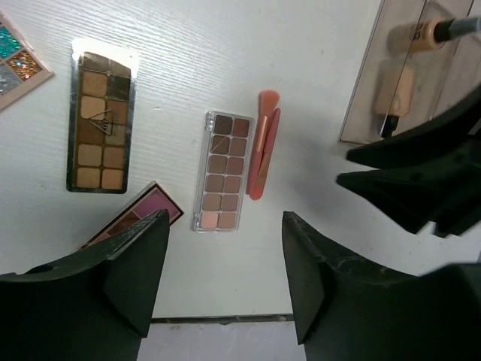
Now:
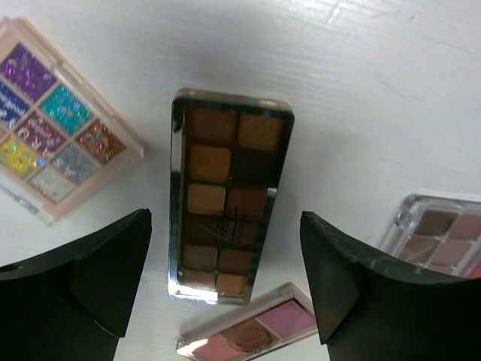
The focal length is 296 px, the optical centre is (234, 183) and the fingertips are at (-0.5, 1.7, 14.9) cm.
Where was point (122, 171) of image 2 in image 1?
[37, 85]
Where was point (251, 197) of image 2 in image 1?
[121, 106]
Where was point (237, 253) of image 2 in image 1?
[114, 151]
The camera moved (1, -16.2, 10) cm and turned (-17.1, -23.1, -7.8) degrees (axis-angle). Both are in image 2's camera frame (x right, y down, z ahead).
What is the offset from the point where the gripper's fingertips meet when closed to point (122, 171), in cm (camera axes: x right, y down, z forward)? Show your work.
Match in image 1: (37, 85)
Lens distortion: small
Corrected for the turn = (37, 85) rotated by (17.1, 23.1, 7.8) degrees = (182, -20)
Parallax in y = -20 - 171 = -191 px
Pixels from centre = -20 - 183 = -203 px
Depth = (focal length × move down - pixels from centre × move ahead) / parallax = (296 × (-16.2) - (-203) × 10) / (-191) = (-4795.2 - (-2030)) / (-191) = -2765.2 / (-191) = 14.5 cm
Right of the camera = (x - centre x) × depth / focal length = (122 - 234) × 14.5 / 296 = -5.5 cm
Down from the camera = (y - centre y) × depth / focal length = (171 - 183) × 14.5 / 296 = -0.6 cm
Offset = (right, down, depth) - fingertips = (-5.5, -0.6, 14.5) - (-0.5, 1.7, 14.9) = (-5.0, -2.3, -0.4) cm
Between the fingers? no
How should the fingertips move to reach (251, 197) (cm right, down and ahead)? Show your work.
Match in image 1: (121, 106)
Lens distortion: small
Corrected for the turn = (121, 106) rotated by (17.1, 23.1, 7.8) degrees = (258, 0)
Parallax in y = 0 - 197 = -197 px
Pixels from centre = 0 - 183 = -183 px
Depth = (focal length × move down - pixels from centre × move ahead) / parallax = (296 × (-16.2) - (-183) × 10) / (-197) = (-4795.2 - (-1830)) / (-197) = -2965.2 / (-197) = 15.1 cm
Right of the camera = (x - centre x) × depth / focal length = (251 - 234) × 15.1 / 296 = 0.9 cm
Down from the camera = (y - centre y) × depth / focal length = (197 - 183) × 15.1 / 296 = 0.7 cm
Offset = (right, down, depth) - fingertips = (0.9, 0.7, 15.1) - (-0.5, 1.7, 14.9) = (1.4, -1.0, 0.2) cm
Between the fingers? maybe
